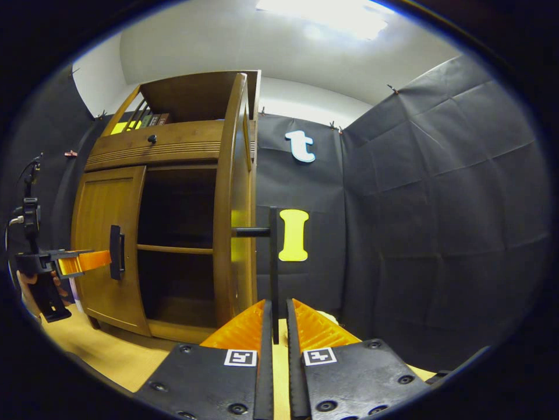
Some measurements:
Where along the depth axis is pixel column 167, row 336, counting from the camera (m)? It's 0.32m away.
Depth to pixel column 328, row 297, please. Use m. It's roughly 1.00m from the lens.
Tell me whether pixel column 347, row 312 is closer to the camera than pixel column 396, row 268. no
